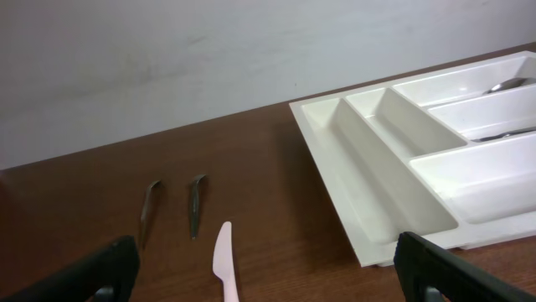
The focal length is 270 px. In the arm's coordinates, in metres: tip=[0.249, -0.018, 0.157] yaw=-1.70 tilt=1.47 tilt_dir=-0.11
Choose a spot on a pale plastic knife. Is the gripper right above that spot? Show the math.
Pale plastic knife: pixel (222, 261)
Spot straight below the gripper: below the picture
Error right in the picture ~ -0.080 m
Error up in the picture ~ 0.122 m
Picture right, in the arm's axes = (cos(yaw), sin(yaw)) = (cos(-1.70), sin(-1.70)) = (-0.129, -0.992)
Picture up, in the arm's axes = (-sin(yaw), cos(yaw)) = (0.992, -0.129)
Move = error right * picture right + error up * picture up = -0.080 * (-0.129, -0.992) + 0.122 * (0.992, -0.129) = (0.131, 0.064) m
Target = tip + move = (0.249, -0.018) + (0.131, 0.064) = (0.380, 0.046) m
Length of the move = sqrt(0.131**2 + 0.064**2) = 0.146 m
Lined up (within 0.02 m)? 0.146 >= 0.02, so no
